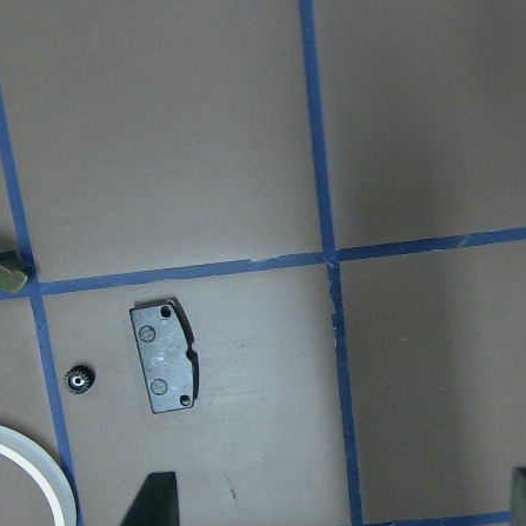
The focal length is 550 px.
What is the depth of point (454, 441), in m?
0.456
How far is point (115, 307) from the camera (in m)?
0.442
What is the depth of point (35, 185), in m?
0.426
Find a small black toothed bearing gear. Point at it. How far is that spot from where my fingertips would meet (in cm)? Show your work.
Where the fingertips would meet: at (340, 480), depth ≈ 16.0 cm
Small black toothed bearing gear: at (79, 379), depth ≈ 44.8 cm
Ahead = object depth - fingertip depth = 44.8 - 16.0 = 28.8 cm
Right of the fingertips ≈ -19.2 cm
Down from the fingertips ≈ 2.0 cm
Distance = √(ahead² + right² + down²) = √(28.8² + (-19.2)² + 2.0²) = 34.7 cm
